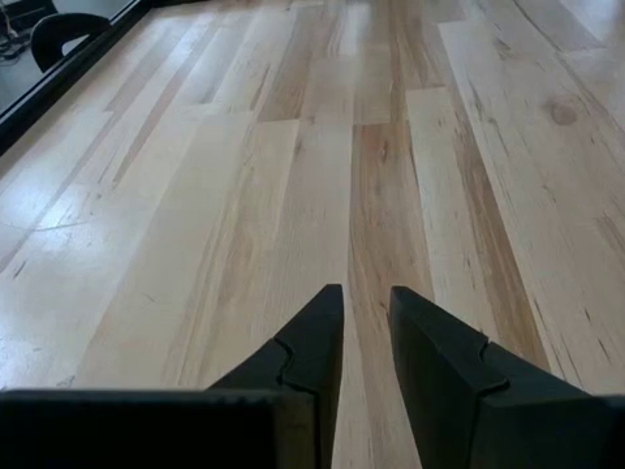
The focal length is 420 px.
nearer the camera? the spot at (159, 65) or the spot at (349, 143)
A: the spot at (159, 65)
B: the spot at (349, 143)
B

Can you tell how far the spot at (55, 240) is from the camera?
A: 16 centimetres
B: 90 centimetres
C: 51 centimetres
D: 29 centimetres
D

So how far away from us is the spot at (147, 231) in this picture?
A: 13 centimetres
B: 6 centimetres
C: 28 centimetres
C

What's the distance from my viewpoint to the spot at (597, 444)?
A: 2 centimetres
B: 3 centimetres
B

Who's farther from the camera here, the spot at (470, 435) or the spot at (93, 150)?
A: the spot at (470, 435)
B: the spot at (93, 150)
B

